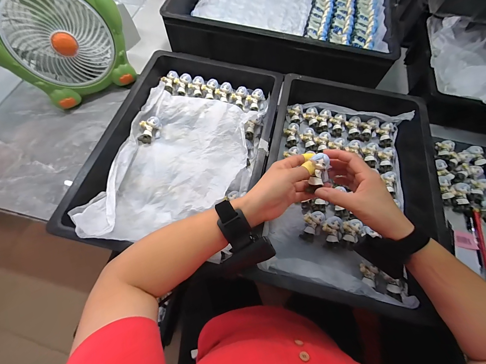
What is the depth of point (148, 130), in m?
0.455
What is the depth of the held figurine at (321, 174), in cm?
33.0
